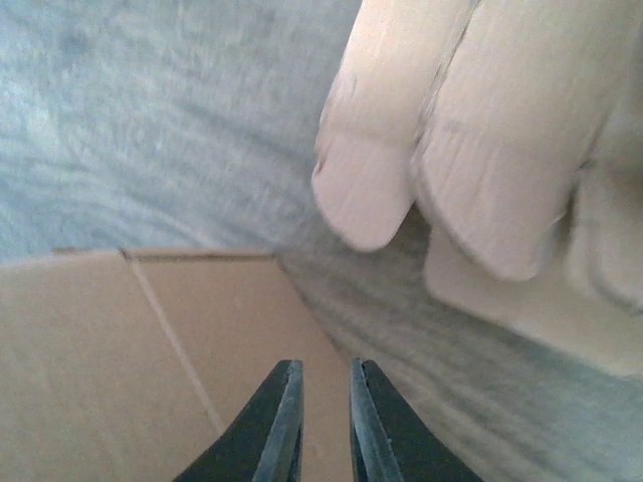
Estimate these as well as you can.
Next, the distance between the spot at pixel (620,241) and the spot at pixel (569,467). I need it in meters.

I'd say 0.093 m.

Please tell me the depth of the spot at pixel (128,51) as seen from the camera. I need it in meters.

The depth is 0.260 m.

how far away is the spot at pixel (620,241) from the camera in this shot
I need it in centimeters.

11.1 cm.

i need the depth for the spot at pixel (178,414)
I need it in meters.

It's about 0.109 m away.

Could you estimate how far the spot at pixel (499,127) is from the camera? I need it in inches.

Roughly 5.7 in from the viewpoint.

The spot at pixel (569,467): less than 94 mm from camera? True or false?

false

